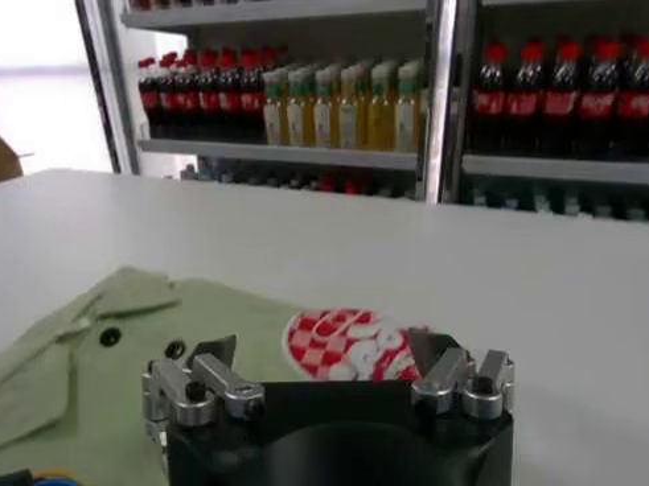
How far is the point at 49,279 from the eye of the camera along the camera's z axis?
436 mm

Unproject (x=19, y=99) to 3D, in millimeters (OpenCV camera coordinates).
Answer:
(-1725, -810, 2423)

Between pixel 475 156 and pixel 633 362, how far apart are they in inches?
30.54

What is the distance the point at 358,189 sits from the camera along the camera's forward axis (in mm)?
1252

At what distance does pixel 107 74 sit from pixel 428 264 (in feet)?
7.139

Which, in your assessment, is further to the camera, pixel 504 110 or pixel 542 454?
pixel 504 110

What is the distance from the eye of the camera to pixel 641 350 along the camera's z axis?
0.313 metres

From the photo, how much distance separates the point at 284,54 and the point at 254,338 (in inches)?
47.47

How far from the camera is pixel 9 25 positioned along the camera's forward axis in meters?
2.239

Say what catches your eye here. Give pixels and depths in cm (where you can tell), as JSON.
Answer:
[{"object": "green shirt", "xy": [58, 388], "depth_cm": 29.0}, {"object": "logo", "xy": [343, 341]}]

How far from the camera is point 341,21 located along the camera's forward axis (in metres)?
1.306

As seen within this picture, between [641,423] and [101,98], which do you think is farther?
[101,98]

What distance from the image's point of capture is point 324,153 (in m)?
1.148

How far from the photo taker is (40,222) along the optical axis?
0.579 meters

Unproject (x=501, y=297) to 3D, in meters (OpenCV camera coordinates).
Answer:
(0.152, 0.047, 0.378)

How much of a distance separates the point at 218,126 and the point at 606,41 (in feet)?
3.180

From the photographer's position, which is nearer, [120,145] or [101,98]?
[101,98]

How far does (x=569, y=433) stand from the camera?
0.829 feet
